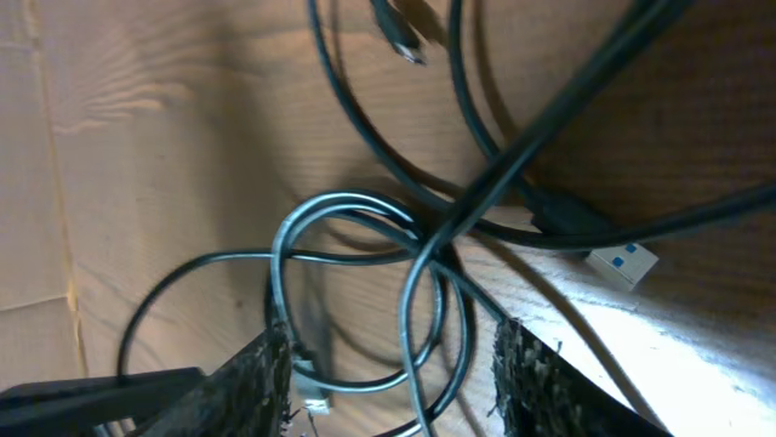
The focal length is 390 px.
Getting the white USB plug located at (623,262) to the black plug located at (400,34) means moving it which way on screen, right or left?
left
Toward the black plug located at (400,34) in the image: is the white USB plug located at (623,262) moved up or down?
up
